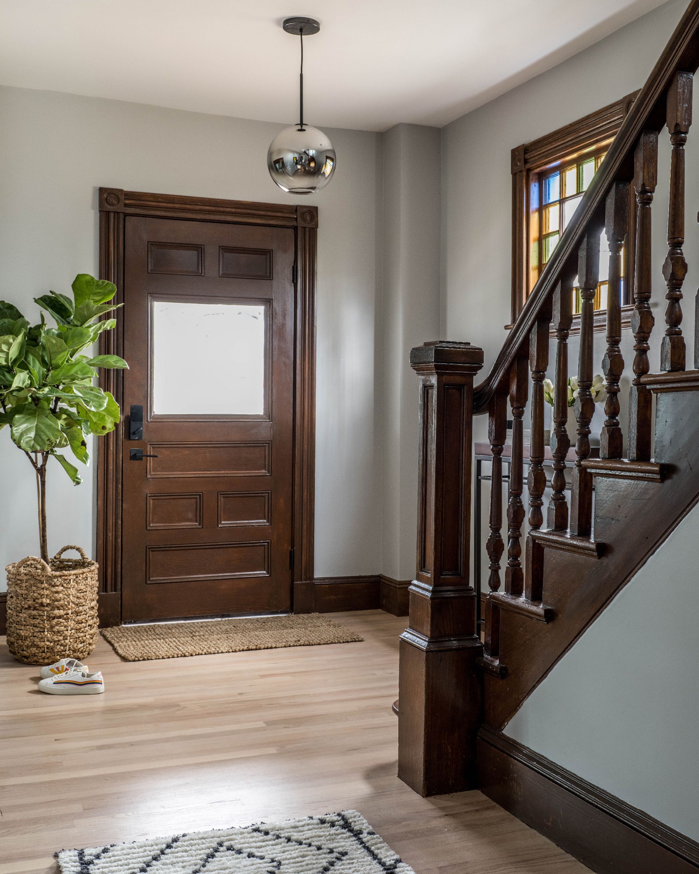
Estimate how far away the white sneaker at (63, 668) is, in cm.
365.6
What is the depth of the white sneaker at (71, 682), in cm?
352.5
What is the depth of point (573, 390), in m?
3.32
